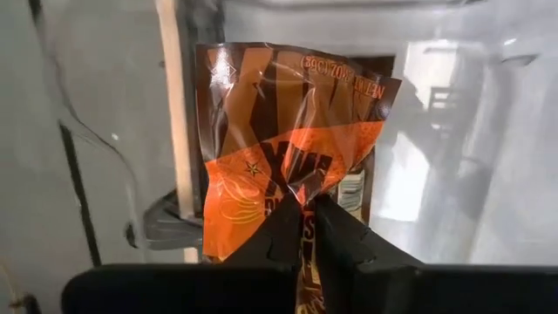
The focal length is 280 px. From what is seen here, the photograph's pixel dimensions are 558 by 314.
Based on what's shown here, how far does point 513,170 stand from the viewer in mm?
144

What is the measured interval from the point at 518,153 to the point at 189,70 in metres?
0.185

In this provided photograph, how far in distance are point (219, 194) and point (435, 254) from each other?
0.137m

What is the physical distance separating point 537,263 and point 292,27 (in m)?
0.187

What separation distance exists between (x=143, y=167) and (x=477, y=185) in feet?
0.760

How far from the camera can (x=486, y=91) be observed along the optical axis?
0.136 meters

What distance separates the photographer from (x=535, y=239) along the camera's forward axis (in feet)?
0.496

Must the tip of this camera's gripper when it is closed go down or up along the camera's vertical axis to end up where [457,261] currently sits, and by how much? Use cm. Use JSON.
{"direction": "down", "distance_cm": 4.1}

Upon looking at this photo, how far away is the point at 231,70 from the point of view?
3.97 inches

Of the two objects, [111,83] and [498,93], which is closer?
[498,93]

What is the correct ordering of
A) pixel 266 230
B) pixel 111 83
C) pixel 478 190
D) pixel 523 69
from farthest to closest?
pixel 111 83 > pixel 478 190 > pixel 523 69 > pixel 266 230

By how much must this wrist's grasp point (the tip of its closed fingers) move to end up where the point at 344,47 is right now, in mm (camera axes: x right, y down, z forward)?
(24, -78, 39)

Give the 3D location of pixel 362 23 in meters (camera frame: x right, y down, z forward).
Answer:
(0.042, -0.069, 0.143)

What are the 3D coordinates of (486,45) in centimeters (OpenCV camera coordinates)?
(9.6, -5.3, 13.1)

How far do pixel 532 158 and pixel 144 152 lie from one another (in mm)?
249

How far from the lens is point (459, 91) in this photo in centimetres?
13.9

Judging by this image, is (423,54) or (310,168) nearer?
(310,168)

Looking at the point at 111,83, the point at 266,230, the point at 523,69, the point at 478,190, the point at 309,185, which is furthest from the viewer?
the point at 111,83

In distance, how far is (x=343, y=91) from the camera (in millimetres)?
99

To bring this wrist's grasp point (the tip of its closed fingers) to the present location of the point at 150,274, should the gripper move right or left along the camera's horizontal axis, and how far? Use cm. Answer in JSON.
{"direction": "left", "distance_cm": 2.6}

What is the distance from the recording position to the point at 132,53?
0.198 metres

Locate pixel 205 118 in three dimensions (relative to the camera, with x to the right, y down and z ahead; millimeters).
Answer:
(-28, -15, 105)

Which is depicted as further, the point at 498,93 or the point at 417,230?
the point at 417,230

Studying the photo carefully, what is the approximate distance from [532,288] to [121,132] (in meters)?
0.251

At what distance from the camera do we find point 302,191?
0.308ft

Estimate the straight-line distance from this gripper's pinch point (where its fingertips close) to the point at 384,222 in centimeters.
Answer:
8.2

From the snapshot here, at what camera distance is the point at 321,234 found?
81 mm
